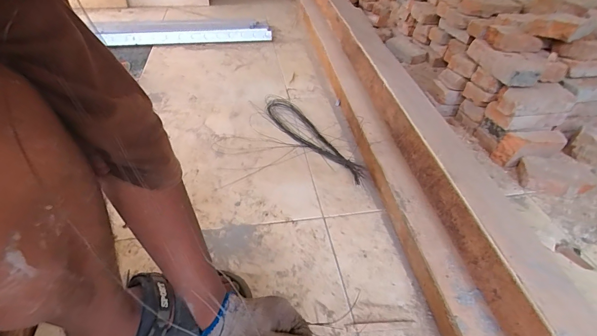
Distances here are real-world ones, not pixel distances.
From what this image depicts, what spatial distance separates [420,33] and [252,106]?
80.0cm

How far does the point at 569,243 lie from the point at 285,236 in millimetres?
579

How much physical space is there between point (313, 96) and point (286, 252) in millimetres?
608

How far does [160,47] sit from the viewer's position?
49.46 inches

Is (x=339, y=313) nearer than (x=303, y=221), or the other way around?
(x=339, y=313)

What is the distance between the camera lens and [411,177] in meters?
0.653

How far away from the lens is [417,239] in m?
0.578

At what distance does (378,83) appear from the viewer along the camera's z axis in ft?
2.879

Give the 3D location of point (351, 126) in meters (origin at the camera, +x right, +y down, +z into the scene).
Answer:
(0.152, -0.117, 0.897)

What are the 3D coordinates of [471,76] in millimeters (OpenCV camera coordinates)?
(473, -250, 865)

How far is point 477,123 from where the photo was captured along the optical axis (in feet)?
2.894

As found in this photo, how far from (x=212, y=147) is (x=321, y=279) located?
45.0 cm

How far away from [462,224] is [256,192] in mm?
423

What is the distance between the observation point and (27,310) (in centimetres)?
22.3

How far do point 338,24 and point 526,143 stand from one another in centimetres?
80.2

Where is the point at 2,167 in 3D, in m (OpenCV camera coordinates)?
(-0.153, 0.000, 0.163)

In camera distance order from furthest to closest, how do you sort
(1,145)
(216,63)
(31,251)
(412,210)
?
(216,63)
(412,210)
(31,251)
(1,145)

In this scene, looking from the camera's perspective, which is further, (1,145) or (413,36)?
(413,36)

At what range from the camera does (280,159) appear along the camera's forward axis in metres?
0.813

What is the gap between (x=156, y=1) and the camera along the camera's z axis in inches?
64.75

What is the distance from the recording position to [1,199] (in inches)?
6.68

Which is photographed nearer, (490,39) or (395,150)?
(395,150)

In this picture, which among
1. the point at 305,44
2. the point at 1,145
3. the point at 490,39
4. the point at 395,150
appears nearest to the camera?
the point at 1,145
